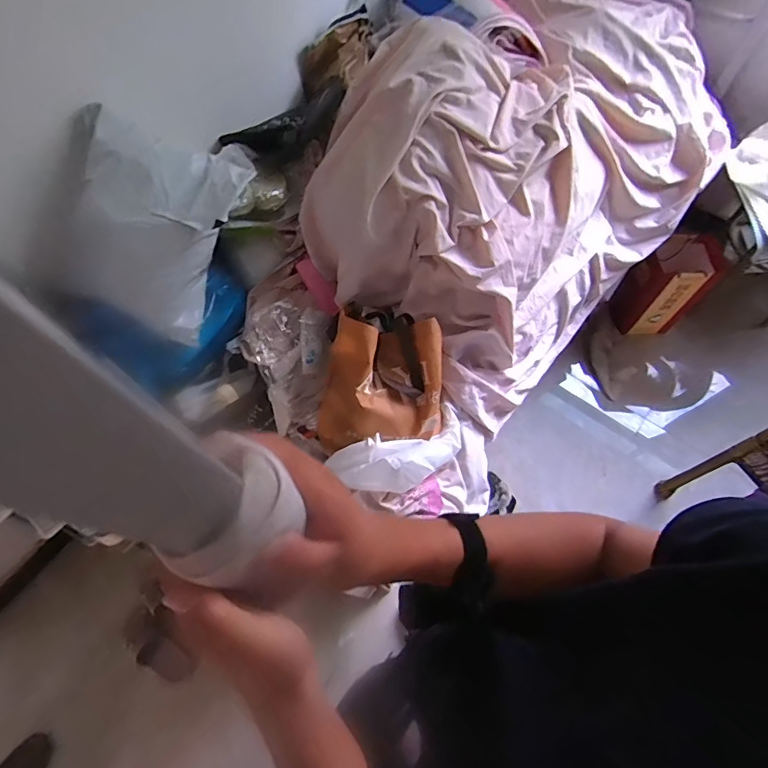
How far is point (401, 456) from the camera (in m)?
0.873
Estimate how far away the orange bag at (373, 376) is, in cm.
97.6
